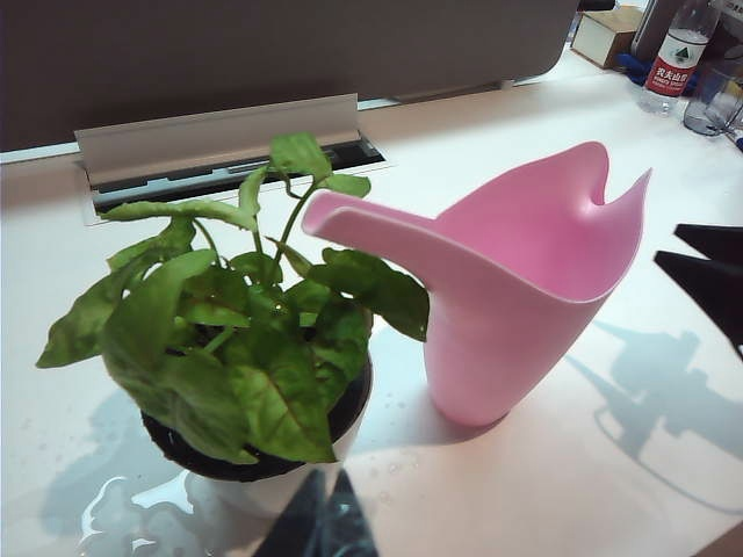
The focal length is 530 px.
I need the distance between the fingertips and the watering can at (523, 302).
A: 15 cm
B: 22 cm
Answer: B
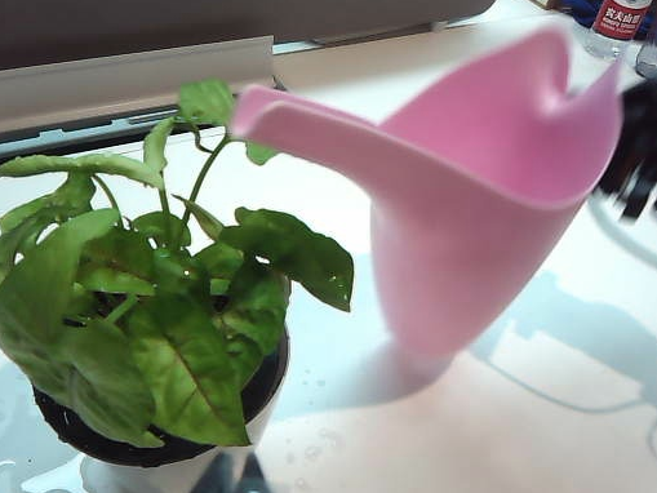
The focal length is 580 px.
I need the distance between the fingertips and the can at (478, 214).
A: 15 cm
B: 9 cm
C: 26 cm
Answer: C
